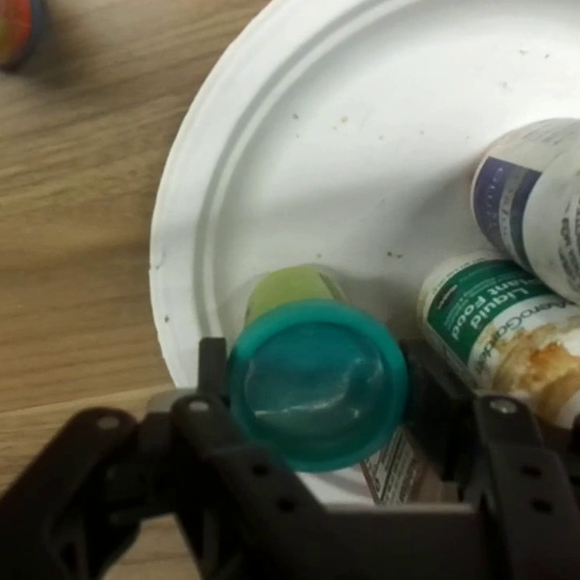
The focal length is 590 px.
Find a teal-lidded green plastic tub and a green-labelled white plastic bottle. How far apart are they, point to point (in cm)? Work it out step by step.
Teal-lidded green plastic tub: pixel (317, 386), depth ≈ 17.1 cm
Green-labelled white plastic bottle: pixel (550, 346), depth ≈ 14.0 cm
Gap across the image ≈ 5.1 cm
Depth gap = 17.1 - 14.0 = 3.1 cm
Distance = √(gap across the image² + depth gap²) = √(5.1² + 3.1²) = 6.0 cm
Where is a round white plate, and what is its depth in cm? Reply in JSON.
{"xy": [358, 161], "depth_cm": 20.1}
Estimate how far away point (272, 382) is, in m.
0.172
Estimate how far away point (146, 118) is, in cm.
20.1
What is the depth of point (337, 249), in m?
0.213
